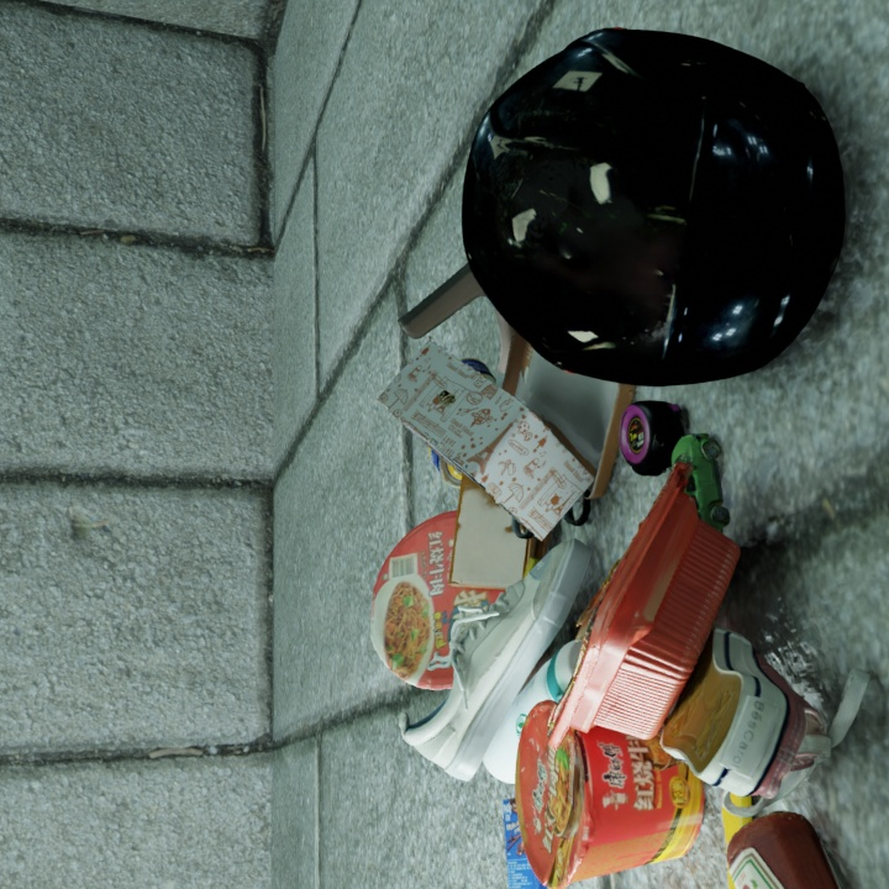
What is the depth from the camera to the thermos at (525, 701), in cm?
104.1
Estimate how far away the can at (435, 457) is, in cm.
131.3
